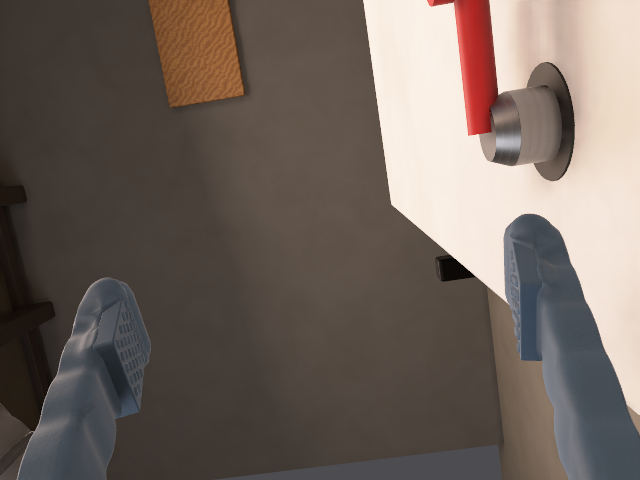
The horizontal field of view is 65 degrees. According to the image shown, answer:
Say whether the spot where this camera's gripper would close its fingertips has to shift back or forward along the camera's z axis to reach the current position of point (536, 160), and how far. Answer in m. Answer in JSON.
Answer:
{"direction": "forward", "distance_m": 0.064}

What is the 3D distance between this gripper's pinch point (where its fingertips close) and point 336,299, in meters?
3.307

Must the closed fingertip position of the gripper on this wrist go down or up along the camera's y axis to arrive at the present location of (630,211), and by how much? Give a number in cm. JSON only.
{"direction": "up", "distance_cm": 2.7}

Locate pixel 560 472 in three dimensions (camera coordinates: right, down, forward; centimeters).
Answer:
(119.9, 115.9, 251.4)

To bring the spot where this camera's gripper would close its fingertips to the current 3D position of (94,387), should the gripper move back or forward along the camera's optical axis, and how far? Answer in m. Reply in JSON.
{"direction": "back", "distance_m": 0.048}

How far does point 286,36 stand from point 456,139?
9.966 ft

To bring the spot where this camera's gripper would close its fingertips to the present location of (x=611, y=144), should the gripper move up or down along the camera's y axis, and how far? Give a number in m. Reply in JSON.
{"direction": "up", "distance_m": 0.052}

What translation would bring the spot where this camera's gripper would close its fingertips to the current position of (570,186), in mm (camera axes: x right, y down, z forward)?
(114, -40, 53)

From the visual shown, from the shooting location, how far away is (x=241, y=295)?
3.478 meters

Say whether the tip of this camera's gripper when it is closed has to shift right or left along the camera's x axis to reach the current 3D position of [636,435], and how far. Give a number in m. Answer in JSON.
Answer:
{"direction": "right", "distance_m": 0.054}

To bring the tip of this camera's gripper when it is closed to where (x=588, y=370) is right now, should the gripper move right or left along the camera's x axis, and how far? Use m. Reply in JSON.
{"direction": "right", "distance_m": 0.054}

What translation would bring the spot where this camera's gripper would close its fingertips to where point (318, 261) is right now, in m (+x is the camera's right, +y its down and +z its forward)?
(-0.010, 0.130, 3.245)

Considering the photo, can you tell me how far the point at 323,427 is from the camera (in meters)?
3.609

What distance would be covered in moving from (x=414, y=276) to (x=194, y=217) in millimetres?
1539

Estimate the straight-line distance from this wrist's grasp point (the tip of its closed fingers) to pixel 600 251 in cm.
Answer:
12.3

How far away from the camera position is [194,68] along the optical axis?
3.214 metres

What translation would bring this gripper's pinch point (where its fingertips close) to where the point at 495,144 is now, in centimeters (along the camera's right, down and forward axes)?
(8.2, -6.1, 5.8)

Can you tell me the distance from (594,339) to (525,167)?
0.623 ft

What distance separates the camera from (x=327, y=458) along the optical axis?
11.959ft

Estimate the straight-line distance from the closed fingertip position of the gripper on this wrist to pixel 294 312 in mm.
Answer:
3347
